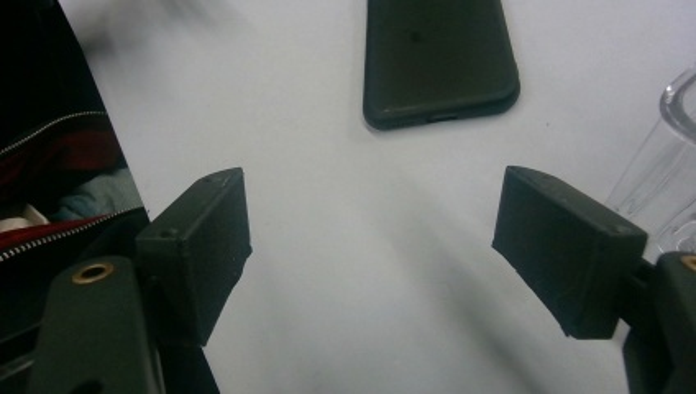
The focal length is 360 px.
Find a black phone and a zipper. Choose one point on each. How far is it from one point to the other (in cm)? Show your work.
Black phone: pixel (439, 61), depth ≈ 18.6 cm
Zipper: pixel (68, 233), depth ≈ 22.6 cm
Gap across the image ≈ 24.5 cm
Depth gap = 22.6 − 18.6 = 4.0 cm
Total distance = √(gap across the image² + depth gap²) = √(24.5² + 4.0²) = 24.8 cm
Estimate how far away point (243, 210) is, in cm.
10.0
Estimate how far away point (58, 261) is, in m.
0.223
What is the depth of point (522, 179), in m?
0.092
